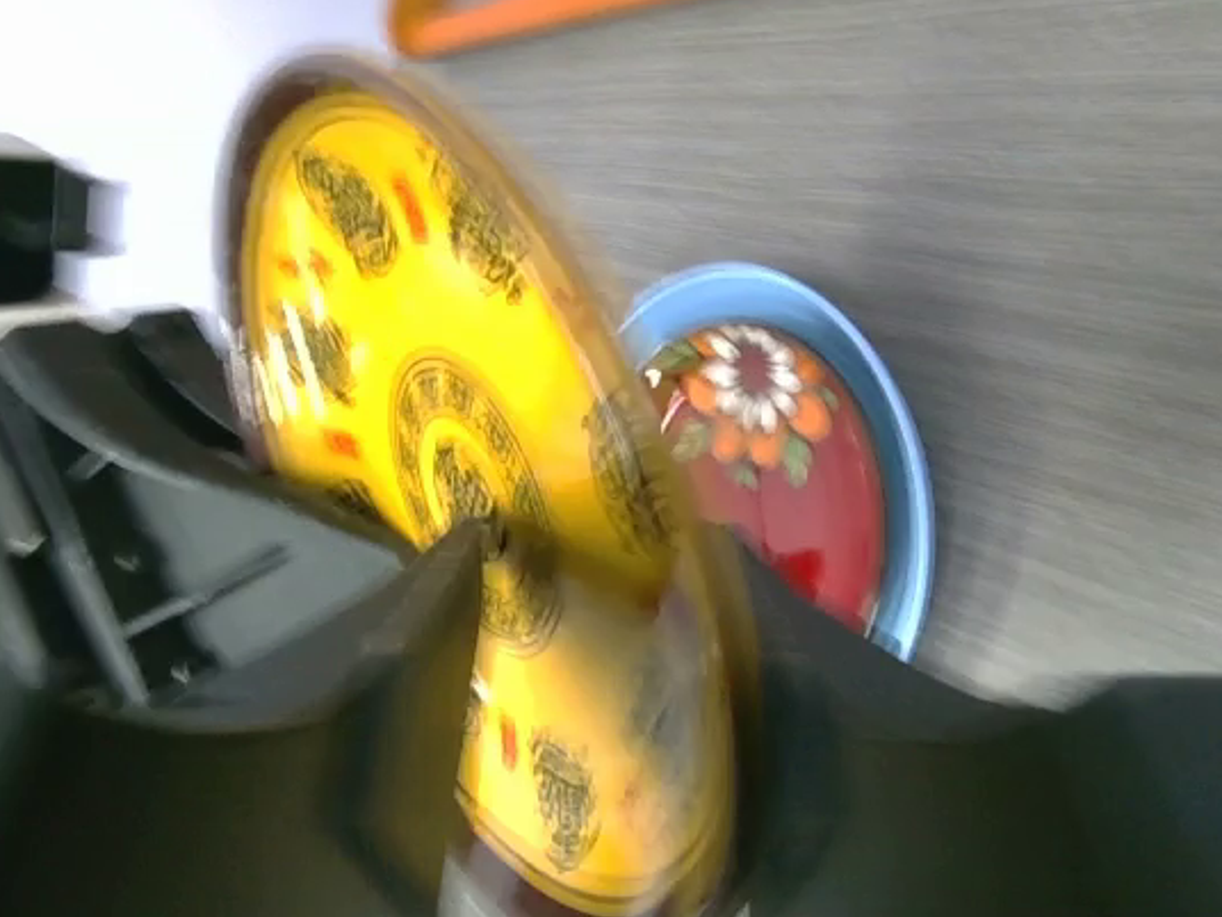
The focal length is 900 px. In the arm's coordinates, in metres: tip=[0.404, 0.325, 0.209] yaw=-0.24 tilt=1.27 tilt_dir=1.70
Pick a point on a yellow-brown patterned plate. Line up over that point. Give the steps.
Yellow-brown patterned plate: pixel (432, 375)
Spot straight below the gripper: (593, 540)
Offset right in the image ≈ -0.011 m
Offset up in the image ≈ 0.026 m
Image right, in the arm's axes = (cos(yaw), sin(yaw)) = (cos(-0.24), sin(-0.24)) = (0.971, -0.238)
Image up, in the arm's axes = (-sin(yaw), cos(yaw)) = (0.238, 0.971)
Move = offset right × image right + offset up × image up = -0.011 × (0.971, -0.238) + 0.026 × (0.238, 0.971) = (-0.004, 0.028) m
Target = tip + move = (0.404, 0.325) + (-0.004, 0.028) = (0.400, 0.353) m
Length of the move = √((-0.004)² + 0.028²) = 0.028 m
Already lined up (within 0.02 m)? 0.028 ≥ 0.02, so no
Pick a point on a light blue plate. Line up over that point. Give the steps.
Light blue plate: pixel (714, 295)
Spot straight below the gripper: (593, 540)
Offset right in the image ≈ -0.112 m (as if seen from straight overhead; perspective puts the point's pixel right of the landing spot)
Offset up in the image ≈ 0.118 m
Image right, in the arm's axes = (cos(yaw), sin(yaw)) = (cos(-0.24), sin(-0.24)) = (0.971, -0.238)
Image up, in the arm's axes = (-sin(yaw), cos(yaw)) = (0.238, 0.971)
Move = offset right × image right + offset up × image up = -0.112 × (0.971, -0.238) + 0.118 × (0.238, 0.971) = (-0.081, 0.141) m
Target = tip + move = (0.404, 0.325) + (-0.081, 0.141) = (0.323, 0.466) m
Length of the move = √((-0.081)² + 0.141²) = 0.163 m
Already lined up (within 0.02 m)? 0.163 ≥ 0.02, so no
